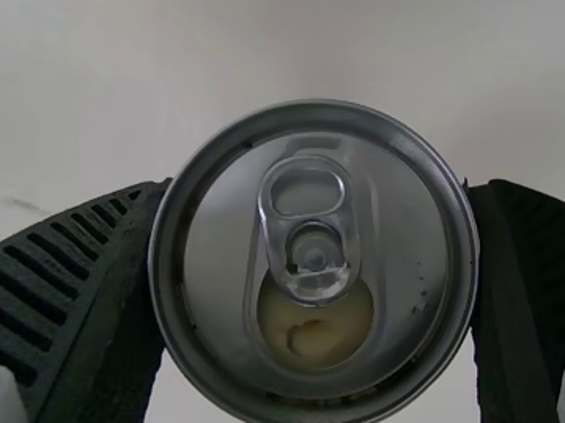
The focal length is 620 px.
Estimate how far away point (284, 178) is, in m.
0.099
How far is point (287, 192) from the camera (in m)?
0.098
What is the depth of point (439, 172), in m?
0.102
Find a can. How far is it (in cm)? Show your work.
Pixel: (315, 238)
Opposite edges: (150, 267), (477, 267)
Span in the image = 477 - 150 = 327 px
Actual span ≈ 5.2 cm
Depth = focal length × actual span / span in the image = 620 × 5.2 / 327 = 9.9 cm
